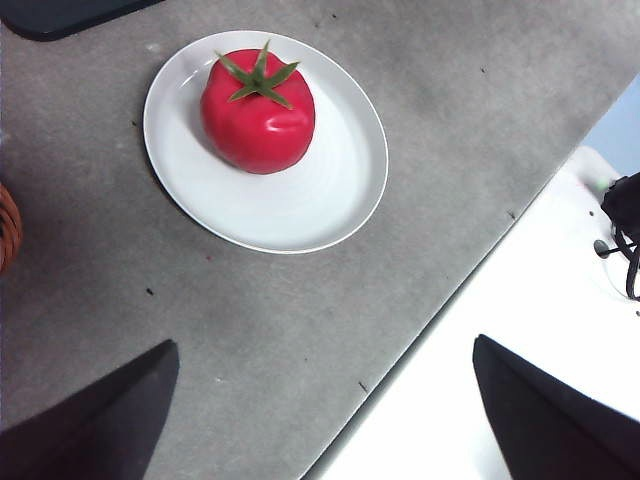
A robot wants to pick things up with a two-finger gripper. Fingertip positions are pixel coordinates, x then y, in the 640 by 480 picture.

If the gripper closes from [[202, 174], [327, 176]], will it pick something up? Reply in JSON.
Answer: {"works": false, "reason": "slips"}

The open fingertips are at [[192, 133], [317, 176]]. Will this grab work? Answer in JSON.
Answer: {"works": false, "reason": "slips"}

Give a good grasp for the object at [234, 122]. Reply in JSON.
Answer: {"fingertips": [[194, 112], [318, 113]]}

